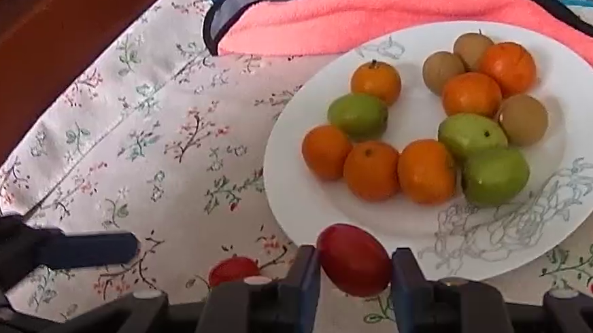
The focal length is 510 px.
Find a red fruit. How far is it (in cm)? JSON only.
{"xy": [357, 264], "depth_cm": 12.6}
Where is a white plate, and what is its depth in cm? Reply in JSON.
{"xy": [455, 239], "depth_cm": 23.4}
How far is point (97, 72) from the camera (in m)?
0.42
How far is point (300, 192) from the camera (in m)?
0.28
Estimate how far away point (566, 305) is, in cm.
8.2
